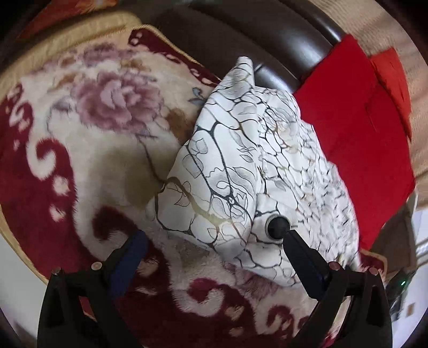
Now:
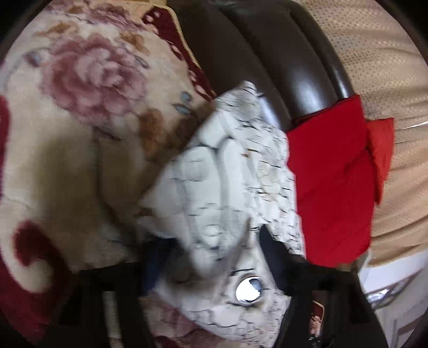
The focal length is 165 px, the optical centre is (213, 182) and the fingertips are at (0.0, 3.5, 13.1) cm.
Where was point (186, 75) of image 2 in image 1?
[190, 74]
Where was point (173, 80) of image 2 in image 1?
[180, 82]
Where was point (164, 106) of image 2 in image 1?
[182, 104]
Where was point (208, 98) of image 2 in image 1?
[215, 85]
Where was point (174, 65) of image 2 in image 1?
[176, 70]
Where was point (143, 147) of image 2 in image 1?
[176, 137]
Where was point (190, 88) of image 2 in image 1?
[197, 83]
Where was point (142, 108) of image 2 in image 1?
[166, 111]
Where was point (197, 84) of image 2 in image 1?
[201, 77]
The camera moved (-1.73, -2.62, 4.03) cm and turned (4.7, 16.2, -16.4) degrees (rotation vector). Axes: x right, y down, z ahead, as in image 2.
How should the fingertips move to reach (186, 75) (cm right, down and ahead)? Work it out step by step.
Match in image 1: (190, 74)
Lens distortion: too large to triangulate
Estimated depth: about 24.2 cm
Right of the camera: about -4.7 cm
Down from the camera: about -18.8 cm
From the fingertips = (right, down, depth) - fingertips = (-4.7, -18.8, 24.2) - (0.0, 3.5, 13.1) = (-4.7, -22.3, 11.1) cm
Between the fingers? no
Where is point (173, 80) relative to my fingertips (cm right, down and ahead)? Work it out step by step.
Match in image 1: (180, 82)
Lens distortion: too large to triangulate
Estimated depth: about 20.7 cm
Right of the camera: about -6.1 cm
Down from the camera: about -15.4 cm
From the fingertips = (right, down, depth) - fingertips = (-6.1, -15.4, 20.7) - (0.0, 3.5, 13.1) = (-6.1, -18.9, 7.6) cm
Between the fingers? no
